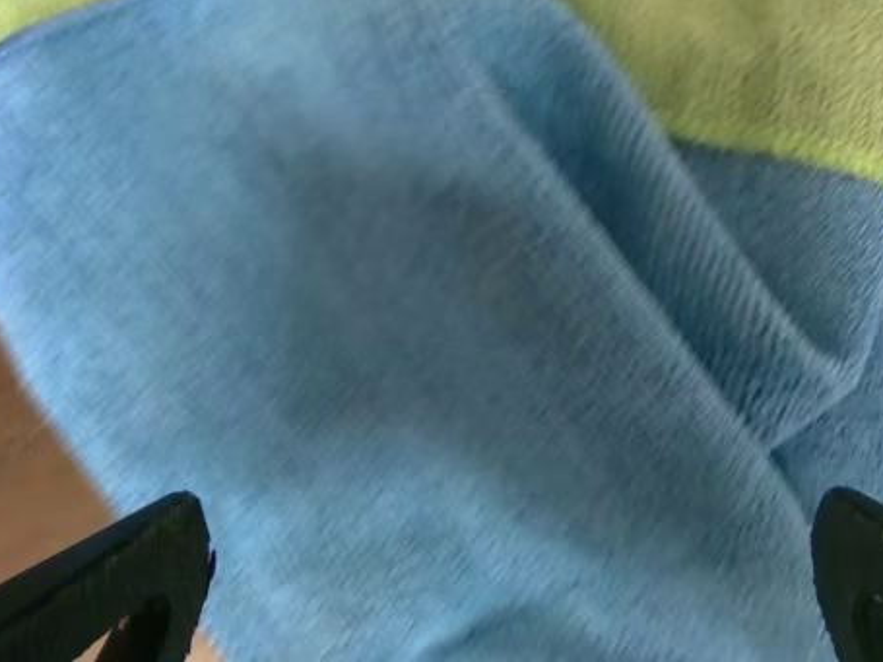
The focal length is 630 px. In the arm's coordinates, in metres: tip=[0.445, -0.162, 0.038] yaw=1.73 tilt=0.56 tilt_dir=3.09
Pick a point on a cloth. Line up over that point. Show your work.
Cloth: pixel (509, 344)
Where the gripper would land: (480, 500)
Offset right in the picture ≈ 0.005 m
Offset up in the picture ≈ 0.032 m
Picture right, in the arm's axes = (cos(yaw), sin(yaw)) = (cos(1.73), sin(1.73)) = (-0.159, 0.987)
Picture up, in the arm's axes = (-sin(yaw), cos(yaw)) = (-0.987, -0.159)
Move = offset right × picture right + offset up × picture up = 0.005 × (-0.159, 0.987) + 0.032 × (-0.987, -0.159) = (-0.032, 0.000) m
Goal = tip + move = (0.445, -0.162) + (-0.032, 0.000) = (0.413, -0.162) m
Length of the move = √((-0.032)² + 0.000²) = 0.032 m
Lined up already (within 0.02 m)? 0.032 ≥ 0.02, so no
